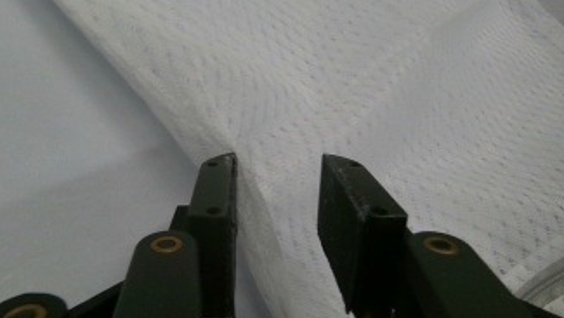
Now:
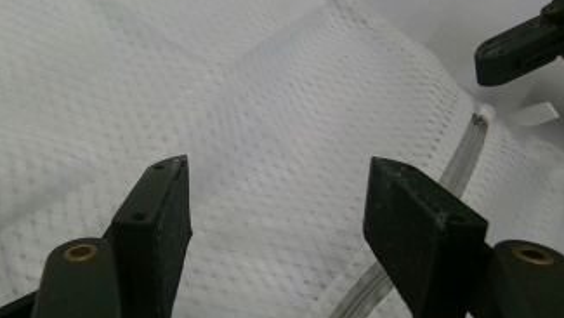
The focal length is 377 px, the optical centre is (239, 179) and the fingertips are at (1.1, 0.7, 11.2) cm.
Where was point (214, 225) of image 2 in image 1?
[407, 187]
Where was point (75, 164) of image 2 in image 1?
[286, 100]
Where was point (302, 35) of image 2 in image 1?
[479, 18]
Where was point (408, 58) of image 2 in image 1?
out of view
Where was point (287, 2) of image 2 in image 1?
out of view
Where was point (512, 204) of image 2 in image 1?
out of view
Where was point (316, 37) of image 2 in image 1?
[491, 23]
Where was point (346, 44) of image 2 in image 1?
[517, 37]
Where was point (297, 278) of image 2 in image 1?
[487, 248]
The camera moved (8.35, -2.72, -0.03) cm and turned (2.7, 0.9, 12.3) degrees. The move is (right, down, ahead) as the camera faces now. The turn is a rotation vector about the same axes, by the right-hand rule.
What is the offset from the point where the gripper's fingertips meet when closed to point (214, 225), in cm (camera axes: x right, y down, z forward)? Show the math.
In image 1: (407, 187)
Lens distortion: small
Corrected for the turn = (407, 187) rotated by (-2.7, -0.9, -12.3) degrees = (400, 169)
Disparity in x = 400 - 214 = 186 px
Pixels from centre = 400 - 239 = 161 px
Depth = (focal length * move right - pixels from centre * move ahead) / disparity = (377 * 8.35 - 161 * (-0.03)) / 186 = (3147.95 - (-4.83)) / 186 = 3152.78 / 186 = 17.0 cm
Right of the camera = (x - centre x) * depth / focal length = (214 - 239) * 17.0 / 377 = -1.1 cm
Down from the camera = (y - centre y) * depth / focal length = (225 - 179) * 17.0 / 377 = 2.1 cm
Offset = (right, down, depth) - fingertips = (-1.1, 2.1, 17.0) - (1.1, 0.7, 11.2) = (-2.2, 1.4, 5.8) cm
Between the fingers? no
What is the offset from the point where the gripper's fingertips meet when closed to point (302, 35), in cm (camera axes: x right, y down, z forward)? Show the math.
In image 1: (479, 18)
Lens distortion: small
Corrected for the turn = (479, 18) rotated by (-2.7, -0.9, -12.3) degrees = (429, -5)
Disparity in x = 429 - 302 = 127 px
Pixels from centre = 429 - 239 = 190 px
Depth = (focal length * move right - pixels from centre * move ahead) / disparity = (377 * 8.35 - 190 * (-0.03)) / 127 = (3147.95 - (-5.7)) / 127 = 3153.65 / 127 = 24.8 cm
Right of the camera = (x - centre x) * depth / focal length = (302 - 239) * 24.8 / 377 = 4.1 cm
Down from the camera = (y - centre y) * depth / focal length = (35 - 179) * 24.8 / 377 = -9.5 cm
Offset = (right, down, depth) - fingertips = (4.1, -9.5, 24.8) - (1.1, 0.7, 11.2) = (3.0, -10.2, 13.6) cm
Between the fingers? no
